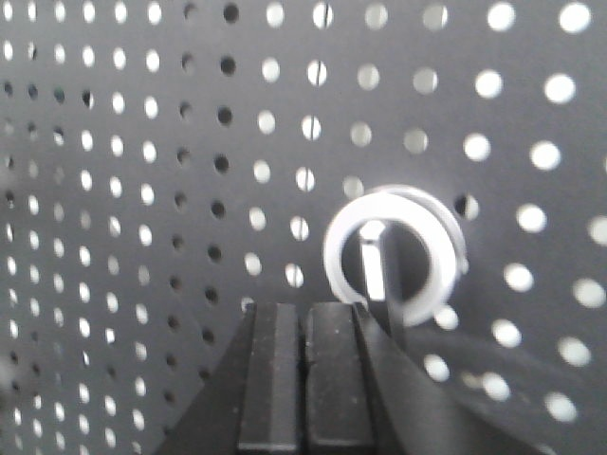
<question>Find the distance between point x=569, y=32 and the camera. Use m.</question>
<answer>0.122m</answer>
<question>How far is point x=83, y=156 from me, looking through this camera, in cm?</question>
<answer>19.5cm</answer>
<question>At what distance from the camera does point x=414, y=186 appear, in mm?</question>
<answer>146mm</answer>
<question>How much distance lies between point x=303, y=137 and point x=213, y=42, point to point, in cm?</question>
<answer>4.6cm</answer>
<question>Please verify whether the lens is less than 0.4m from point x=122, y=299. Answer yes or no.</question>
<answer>Yes</answer>
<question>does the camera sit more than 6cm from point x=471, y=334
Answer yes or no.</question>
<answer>Yes</answer>
